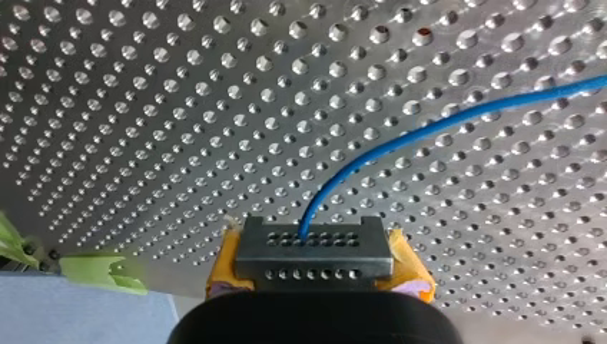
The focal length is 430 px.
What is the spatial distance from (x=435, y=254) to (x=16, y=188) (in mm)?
354

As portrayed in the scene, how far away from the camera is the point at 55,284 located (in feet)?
1.60

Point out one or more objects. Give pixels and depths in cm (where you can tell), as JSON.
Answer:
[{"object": "tabletop", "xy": [143, 108], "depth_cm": 27.5}, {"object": "blue cable", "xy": [430, 129]}]

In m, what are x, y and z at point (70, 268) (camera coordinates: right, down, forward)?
(-0.242, 0.087, 0.447)

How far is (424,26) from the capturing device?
20.1cm

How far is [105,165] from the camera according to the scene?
32.5cm

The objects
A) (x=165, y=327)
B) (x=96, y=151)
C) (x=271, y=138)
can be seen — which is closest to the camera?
(x=271, y=138)

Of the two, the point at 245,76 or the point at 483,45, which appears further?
the point at 245,76

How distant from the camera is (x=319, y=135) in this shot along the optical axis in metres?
0.26

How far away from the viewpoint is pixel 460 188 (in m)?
0.27

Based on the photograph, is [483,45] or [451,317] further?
[451,317]

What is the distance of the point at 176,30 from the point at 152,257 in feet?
0.81

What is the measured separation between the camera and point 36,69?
0.27 metres

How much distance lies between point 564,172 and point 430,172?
72mm

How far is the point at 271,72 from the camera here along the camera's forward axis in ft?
0.77

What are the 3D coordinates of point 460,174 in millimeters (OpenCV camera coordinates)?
(92, -6, 258)

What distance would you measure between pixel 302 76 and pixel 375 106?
4.3 centimetres

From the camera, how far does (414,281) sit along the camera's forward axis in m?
0.11
